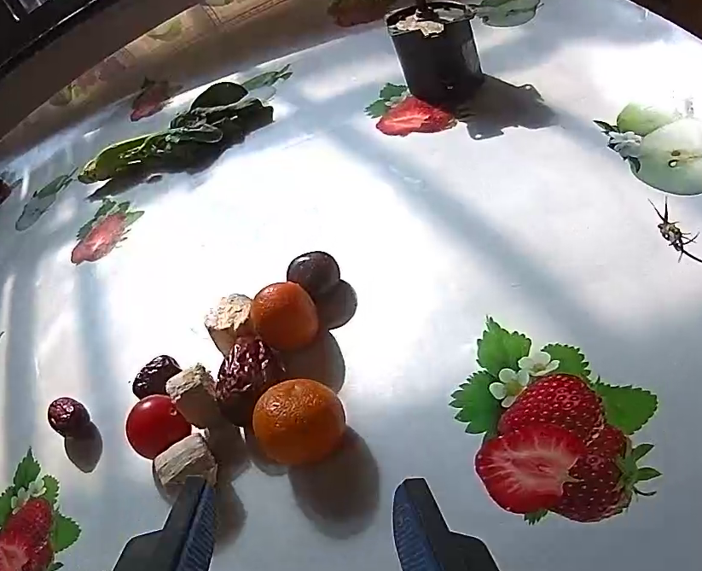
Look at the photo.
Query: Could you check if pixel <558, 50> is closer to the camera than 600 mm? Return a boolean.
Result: true
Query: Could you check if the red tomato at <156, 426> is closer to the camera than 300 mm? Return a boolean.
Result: true
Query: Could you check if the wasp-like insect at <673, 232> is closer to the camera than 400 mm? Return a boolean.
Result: true
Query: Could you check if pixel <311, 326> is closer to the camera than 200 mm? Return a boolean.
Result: false
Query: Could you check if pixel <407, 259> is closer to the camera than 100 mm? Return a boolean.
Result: false
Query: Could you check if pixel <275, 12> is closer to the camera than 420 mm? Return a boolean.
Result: false
